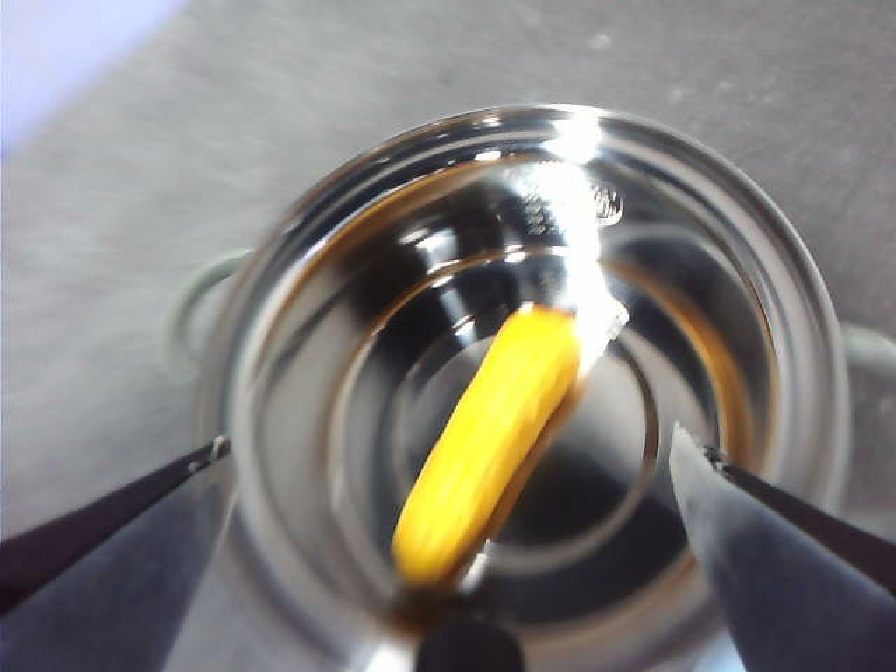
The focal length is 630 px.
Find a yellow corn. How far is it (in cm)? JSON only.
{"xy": [490, 436], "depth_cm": 26.2}
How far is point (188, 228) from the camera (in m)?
0.492
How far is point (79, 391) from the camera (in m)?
0.443
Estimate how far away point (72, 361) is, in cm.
45.6
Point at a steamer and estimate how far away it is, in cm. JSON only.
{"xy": [282, 280], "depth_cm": 29.2}
